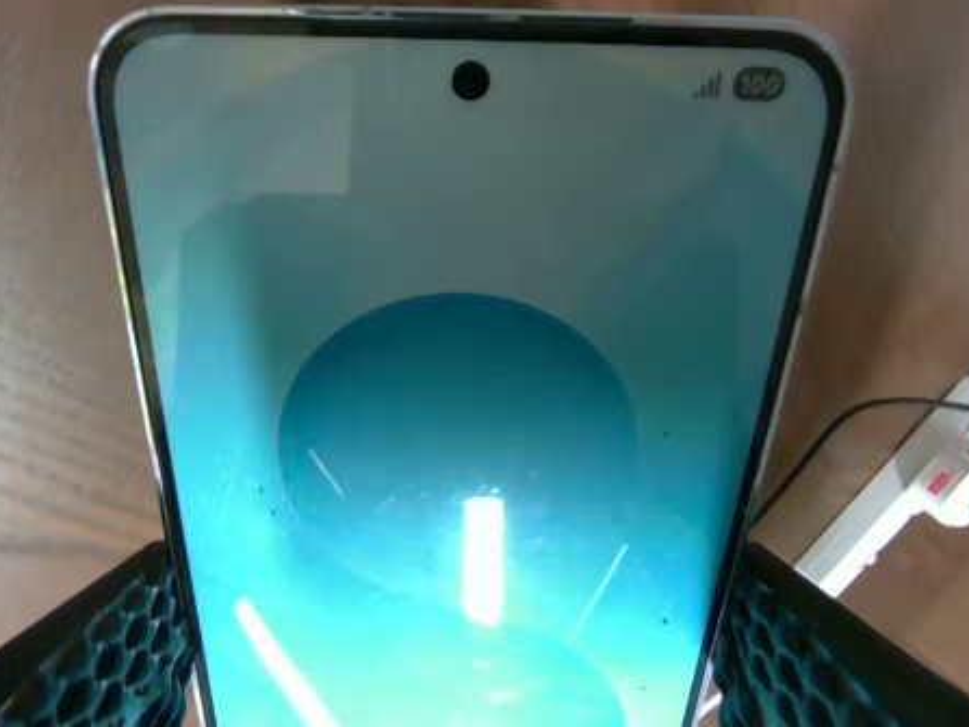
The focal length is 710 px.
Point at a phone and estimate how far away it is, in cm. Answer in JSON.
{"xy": [469, 209], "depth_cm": 6.8}
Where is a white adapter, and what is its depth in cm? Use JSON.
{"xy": [931, 480], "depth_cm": 51.2}
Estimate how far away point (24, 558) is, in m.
0.229
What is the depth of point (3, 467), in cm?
21.1
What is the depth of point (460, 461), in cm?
8.0
